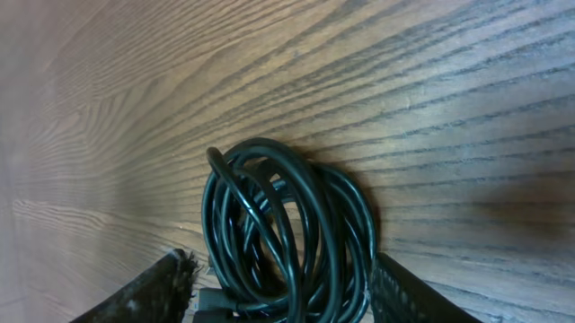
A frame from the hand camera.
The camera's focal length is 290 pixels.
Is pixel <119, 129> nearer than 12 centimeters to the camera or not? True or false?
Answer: False.
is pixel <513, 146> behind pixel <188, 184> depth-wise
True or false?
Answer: False.
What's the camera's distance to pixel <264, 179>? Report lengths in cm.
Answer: 13.0
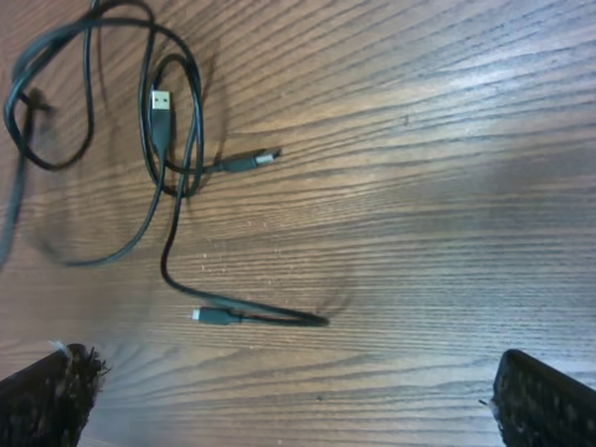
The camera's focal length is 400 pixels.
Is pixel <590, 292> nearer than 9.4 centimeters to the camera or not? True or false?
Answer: False.
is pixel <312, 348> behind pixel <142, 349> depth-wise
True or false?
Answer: False.
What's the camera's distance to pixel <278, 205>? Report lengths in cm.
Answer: 27.4
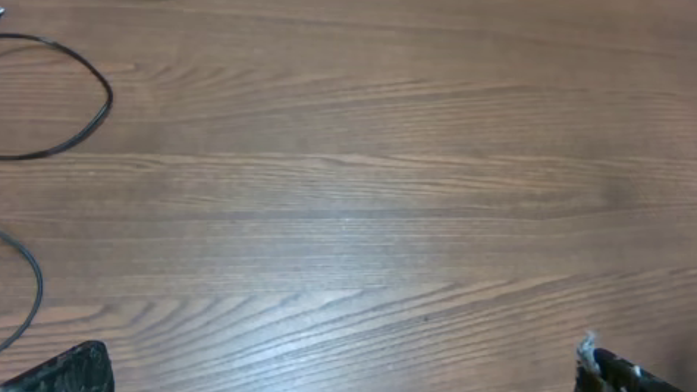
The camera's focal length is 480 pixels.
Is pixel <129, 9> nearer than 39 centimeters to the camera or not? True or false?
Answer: False.
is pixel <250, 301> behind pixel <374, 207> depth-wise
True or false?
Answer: False.
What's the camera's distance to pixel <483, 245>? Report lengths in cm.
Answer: 56.2
